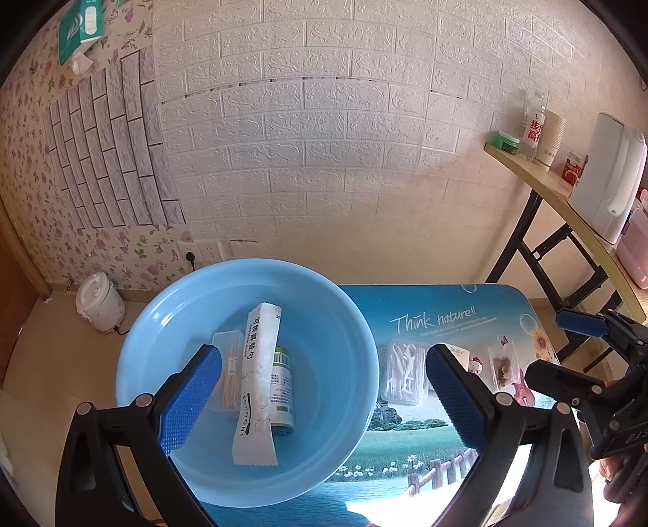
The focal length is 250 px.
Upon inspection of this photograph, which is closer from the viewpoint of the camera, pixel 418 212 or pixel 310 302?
pixel 310 302

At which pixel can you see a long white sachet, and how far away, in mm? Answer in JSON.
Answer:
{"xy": [259, 381], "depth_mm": 202}

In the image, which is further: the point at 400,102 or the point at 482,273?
the point at 482,273

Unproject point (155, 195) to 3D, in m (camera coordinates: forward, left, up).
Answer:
(0.626, 0.526, 0.248)

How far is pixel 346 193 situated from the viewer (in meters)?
0.645

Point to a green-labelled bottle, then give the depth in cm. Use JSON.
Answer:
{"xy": [283, 384], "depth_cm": 22.7}

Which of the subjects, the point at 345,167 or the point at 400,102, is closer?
the point at 400,102

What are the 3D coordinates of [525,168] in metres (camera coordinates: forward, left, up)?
(0.389, -0.462, 0.242)

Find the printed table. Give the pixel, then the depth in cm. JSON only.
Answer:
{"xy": [445, 307], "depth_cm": 36.0}

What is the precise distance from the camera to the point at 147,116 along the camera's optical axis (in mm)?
445

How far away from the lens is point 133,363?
0.186 m

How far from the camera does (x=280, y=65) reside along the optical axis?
1.318 ft

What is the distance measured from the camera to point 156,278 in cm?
89.8

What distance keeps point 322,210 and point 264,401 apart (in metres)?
0.576

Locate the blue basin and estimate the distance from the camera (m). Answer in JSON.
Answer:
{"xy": [154, 324], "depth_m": 0.227}

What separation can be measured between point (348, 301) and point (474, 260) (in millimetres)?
776

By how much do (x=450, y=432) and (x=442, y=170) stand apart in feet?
2.006

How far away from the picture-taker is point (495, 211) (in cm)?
64.8

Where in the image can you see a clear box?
(227, 365)

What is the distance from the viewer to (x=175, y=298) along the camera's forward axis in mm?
252

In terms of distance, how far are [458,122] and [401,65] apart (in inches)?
7.96

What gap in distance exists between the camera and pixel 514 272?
68.5 centimetres
